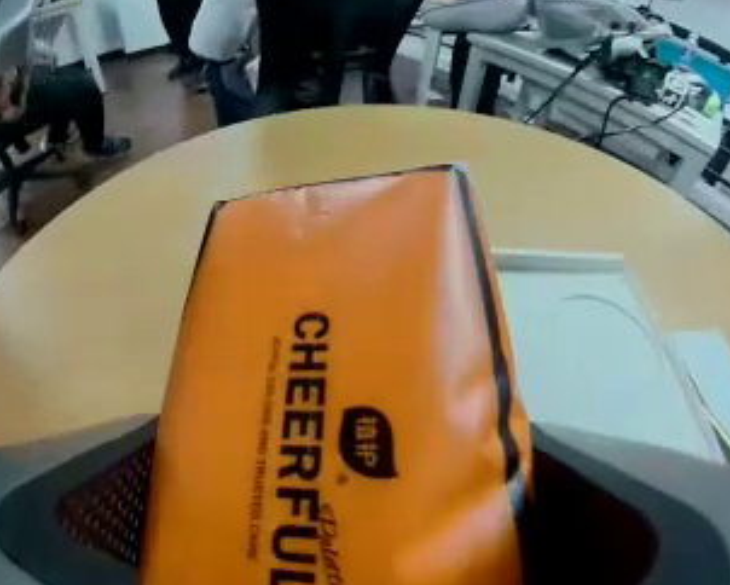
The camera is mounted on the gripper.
Input: Estimate the camera's range to the container at x=603, y=344. Report lengths in millimeters.
Output: It's 196 millimetres away.
Input: Does the camera see the surface at x=153, y=252 at a greater distance than the surface at x=528, y=375? Write 1 for yes and 0 for no.
Output: 1
Input: Which is farther from the spot the photo was taken from, the surface at x=537, y=281 or the surface at x=242, y=530?
Output: The surface at x=537, y=281, by depth.
Input: Tell me how far into the scene the surface at x=593, y=13 sits, measured from the camera. Report lengths in millimeters.
Output: Looks like 719 millimetres.
Input: please estimate depth for the surface at x=569, y=368
Report lengths in millimeters.
Output: Estimated at 184 millimetres.
